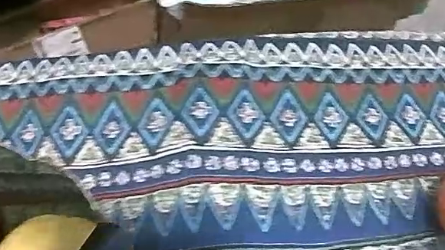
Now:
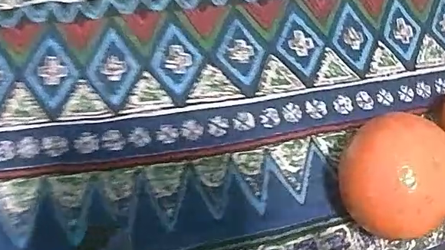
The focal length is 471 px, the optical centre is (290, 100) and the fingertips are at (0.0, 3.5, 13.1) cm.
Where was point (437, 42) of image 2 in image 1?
out of view
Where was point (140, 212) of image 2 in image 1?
[307, 215]
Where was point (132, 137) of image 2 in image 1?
[302, 165]
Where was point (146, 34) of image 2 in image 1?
[311, 97]
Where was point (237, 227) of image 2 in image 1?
[368, 231]
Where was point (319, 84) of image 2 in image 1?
[421, 143]
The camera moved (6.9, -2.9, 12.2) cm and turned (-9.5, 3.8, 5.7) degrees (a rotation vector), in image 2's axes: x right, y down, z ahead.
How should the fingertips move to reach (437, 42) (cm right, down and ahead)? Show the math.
In image 1: out of view, so can't triangulate
Depth: about 30.6 cm
Right of the camera: about 10.0 cm
Down from the camera: about -3.9 cm
Offset = (right, down, depth) - fingertips = (10.0, -3.9, 30.6) - (0.0, 3.5, 13.1) = (10.0, -7.4, 17.5) cm
Between the fingers? no
